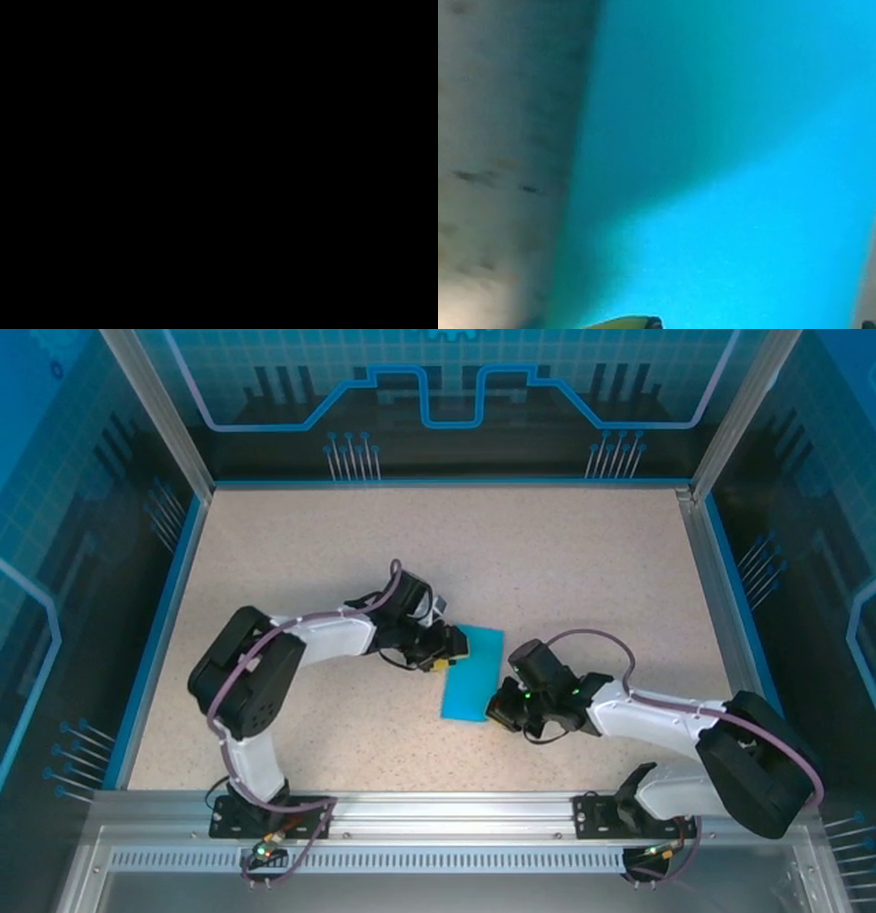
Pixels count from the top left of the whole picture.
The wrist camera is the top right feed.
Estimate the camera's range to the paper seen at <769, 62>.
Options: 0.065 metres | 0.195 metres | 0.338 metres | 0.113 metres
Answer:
0.113 metres
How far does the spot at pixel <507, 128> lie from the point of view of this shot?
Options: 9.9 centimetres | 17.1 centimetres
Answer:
9.9 centimetres
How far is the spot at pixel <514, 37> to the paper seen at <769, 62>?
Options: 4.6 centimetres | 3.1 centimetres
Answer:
4.6 centimetres
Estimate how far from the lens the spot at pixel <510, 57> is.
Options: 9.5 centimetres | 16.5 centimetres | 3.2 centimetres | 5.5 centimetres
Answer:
9.5 centimetres
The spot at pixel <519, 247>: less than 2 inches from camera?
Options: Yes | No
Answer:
No
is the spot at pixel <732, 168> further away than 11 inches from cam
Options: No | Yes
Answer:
No
